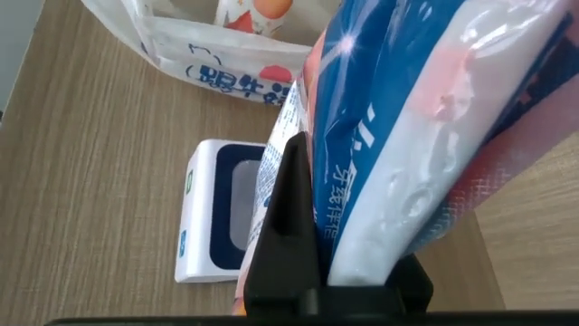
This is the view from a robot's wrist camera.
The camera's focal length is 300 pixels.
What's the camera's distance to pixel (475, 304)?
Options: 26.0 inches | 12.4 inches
12.4 inches
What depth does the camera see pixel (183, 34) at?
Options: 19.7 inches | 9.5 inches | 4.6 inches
9.5 inches
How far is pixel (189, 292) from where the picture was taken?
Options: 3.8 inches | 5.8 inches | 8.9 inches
8.9 inches
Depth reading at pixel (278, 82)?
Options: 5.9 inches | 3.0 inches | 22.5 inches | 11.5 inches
11.5 inches
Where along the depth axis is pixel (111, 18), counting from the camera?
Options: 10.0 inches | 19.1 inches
10.0 inches
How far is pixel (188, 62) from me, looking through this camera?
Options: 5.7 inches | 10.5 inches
10.5 inches
